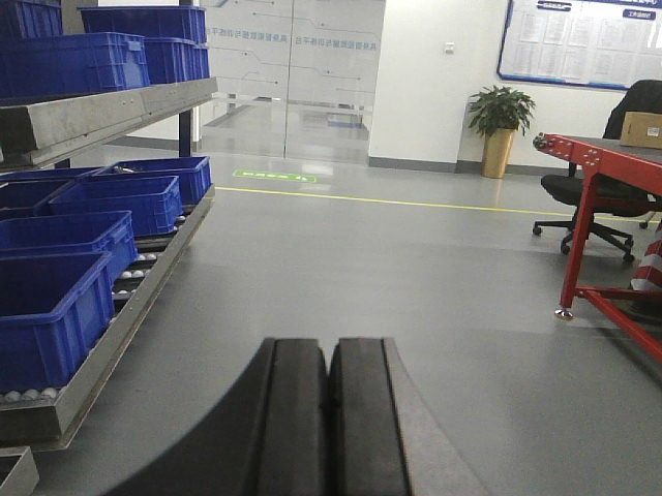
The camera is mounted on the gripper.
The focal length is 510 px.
camera range to the spot at pixel (28, 74):
4 feet
the spot at pixel (633, 157) depth value:
6 feet
the spot at pixel (622, 442) depth value:
5 feet
